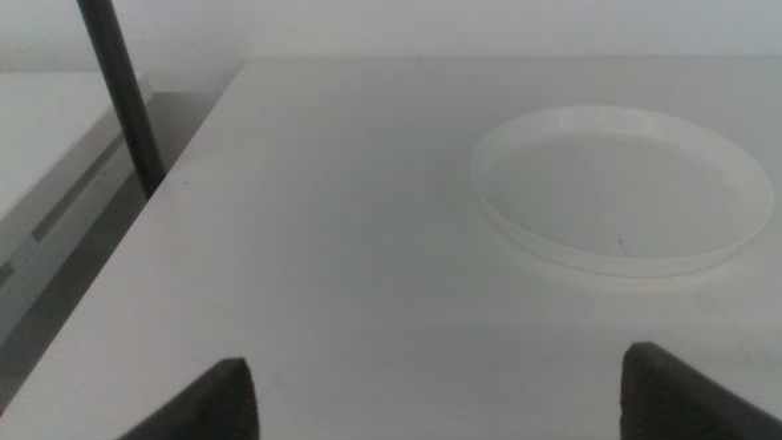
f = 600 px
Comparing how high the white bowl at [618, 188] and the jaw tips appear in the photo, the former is higher.
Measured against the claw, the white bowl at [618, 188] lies right.
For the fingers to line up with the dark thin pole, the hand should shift 8 in left.
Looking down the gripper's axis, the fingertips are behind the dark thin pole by 12 in.
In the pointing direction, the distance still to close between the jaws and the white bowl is 11 in.
